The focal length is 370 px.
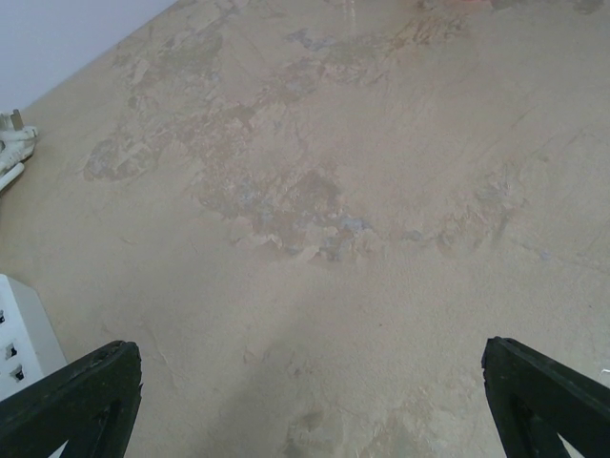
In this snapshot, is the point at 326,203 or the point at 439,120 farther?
the point at 439,120

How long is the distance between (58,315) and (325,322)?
0.677 ft

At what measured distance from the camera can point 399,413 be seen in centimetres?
21.5

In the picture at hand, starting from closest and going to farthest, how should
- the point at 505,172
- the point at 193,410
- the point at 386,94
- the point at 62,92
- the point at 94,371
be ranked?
the point at 94,371, the point at 193,410, the point at 505,172, the point at 386,94, the point at 62,92

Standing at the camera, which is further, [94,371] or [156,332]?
[156,332]

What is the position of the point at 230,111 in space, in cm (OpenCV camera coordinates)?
(-7.9, -12.3, 38.6)

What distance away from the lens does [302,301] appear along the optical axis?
26.1 cm

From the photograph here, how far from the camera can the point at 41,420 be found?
61mm

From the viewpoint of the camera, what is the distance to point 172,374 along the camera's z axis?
0.246 m

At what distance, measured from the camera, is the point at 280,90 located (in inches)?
15.45

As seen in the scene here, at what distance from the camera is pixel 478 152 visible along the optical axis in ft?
1.015

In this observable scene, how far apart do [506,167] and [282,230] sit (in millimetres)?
187

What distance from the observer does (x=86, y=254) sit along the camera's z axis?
0.312 m

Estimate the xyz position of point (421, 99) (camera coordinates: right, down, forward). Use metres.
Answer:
(0.110, -0.124, 0.354)

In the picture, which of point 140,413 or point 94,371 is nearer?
point 94,371

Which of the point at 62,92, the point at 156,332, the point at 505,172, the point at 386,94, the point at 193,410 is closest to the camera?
the point at 193,410

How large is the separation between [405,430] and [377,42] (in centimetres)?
38.3

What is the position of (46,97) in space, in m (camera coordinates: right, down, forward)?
(-0.320, -0.163, 0.453)

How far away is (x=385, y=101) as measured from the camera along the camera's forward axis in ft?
1.180

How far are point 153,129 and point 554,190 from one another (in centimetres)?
37.2

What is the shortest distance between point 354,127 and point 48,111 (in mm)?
364

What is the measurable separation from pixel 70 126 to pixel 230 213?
24.7cm

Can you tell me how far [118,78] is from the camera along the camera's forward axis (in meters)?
0.452
